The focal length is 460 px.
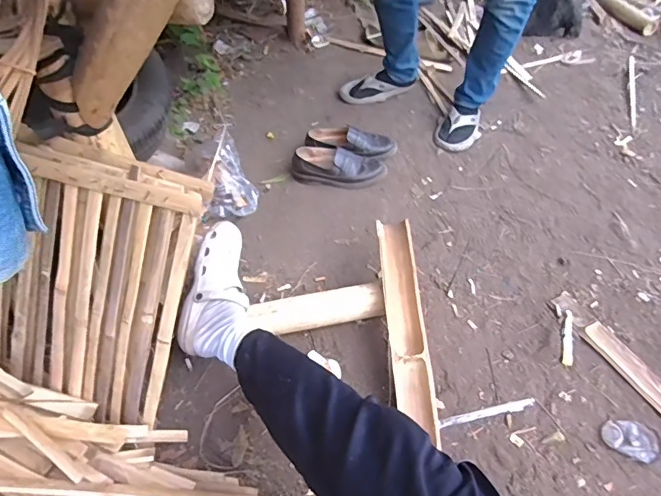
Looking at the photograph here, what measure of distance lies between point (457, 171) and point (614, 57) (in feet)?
3.387

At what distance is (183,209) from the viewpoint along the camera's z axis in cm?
73.0

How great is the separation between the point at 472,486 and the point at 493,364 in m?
0.564

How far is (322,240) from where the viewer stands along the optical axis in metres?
1.227

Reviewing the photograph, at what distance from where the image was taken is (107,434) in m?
0.769

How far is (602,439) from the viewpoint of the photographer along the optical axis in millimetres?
915

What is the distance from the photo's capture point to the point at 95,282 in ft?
2.571

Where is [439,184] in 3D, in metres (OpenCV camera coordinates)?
(0.325, -0.187, 1.393)

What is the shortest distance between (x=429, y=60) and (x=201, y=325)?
1355 millimetres

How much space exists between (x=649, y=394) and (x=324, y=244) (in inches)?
31.16

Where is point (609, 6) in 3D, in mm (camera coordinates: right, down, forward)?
(1370, -1185, 2333)

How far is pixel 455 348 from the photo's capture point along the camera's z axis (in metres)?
1.038

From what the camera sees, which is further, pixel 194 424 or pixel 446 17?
pixel 446 17

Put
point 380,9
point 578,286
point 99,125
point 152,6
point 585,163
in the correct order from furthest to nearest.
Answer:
1. point 585,163
2. point 380,9
3. point 578,286
4. point 99,125
5. point 152,6

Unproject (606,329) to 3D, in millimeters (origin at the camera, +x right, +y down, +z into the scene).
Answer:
(631, 186, 1068)

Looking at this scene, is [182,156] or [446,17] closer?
[182,156]

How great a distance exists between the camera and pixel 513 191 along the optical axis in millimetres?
1375

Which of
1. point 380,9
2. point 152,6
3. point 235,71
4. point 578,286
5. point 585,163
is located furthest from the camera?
point 235,71

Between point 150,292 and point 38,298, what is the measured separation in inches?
8.48

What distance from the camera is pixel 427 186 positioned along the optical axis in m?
1.385

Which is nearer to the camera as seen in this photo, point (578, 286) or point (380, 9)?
point (578, 286)

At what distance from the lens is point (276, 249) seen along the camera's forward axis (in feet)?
3.961

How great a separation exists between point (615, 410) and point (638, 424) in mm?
46
